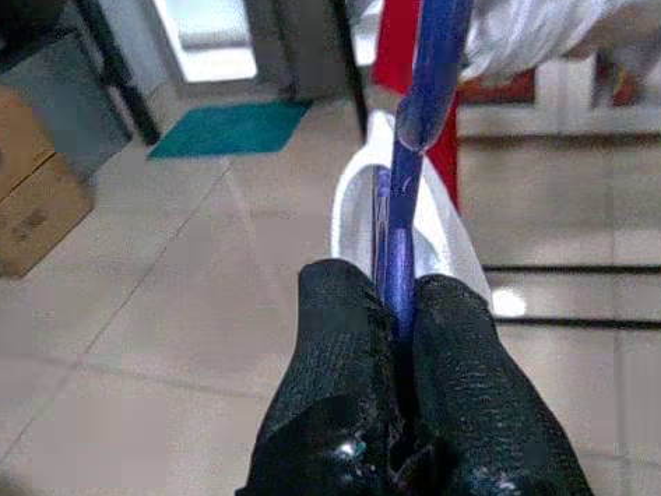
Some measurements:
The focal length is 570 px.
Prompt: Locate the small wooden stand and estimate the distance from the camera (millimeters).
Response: The camera can't see the small wooden stand from here.

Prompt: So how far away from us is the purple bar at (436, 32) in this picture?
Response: 65 millimetres

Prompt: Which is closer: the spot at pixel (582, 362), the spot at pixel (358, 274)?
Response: the spot at pixel (358, 274)

